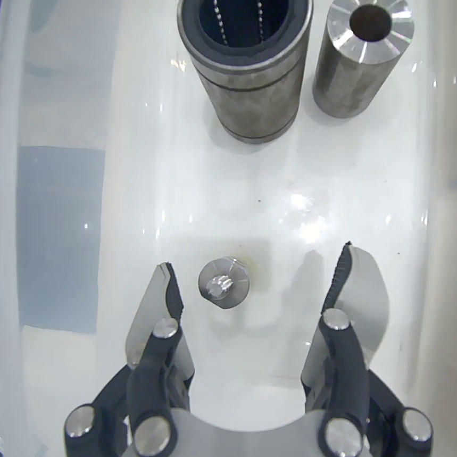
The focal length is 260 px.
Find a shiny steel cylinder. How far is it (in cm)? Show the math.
Location: (371, 27)
Edge pixels: (321, 45), (397, 61)
Span in the image = √((397 − 321)² + (61 − 45)²) = 78 px
Actual span ≈ 3.4 cm
Distance from the camera = focal length × actual span ÷ span in the image = 260 × 3.4 ÷ 78 = 11.3 cm
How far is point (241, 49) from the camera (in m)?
0.090
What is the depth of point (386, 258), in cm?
16.1
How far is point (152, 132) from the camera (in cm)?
16.3
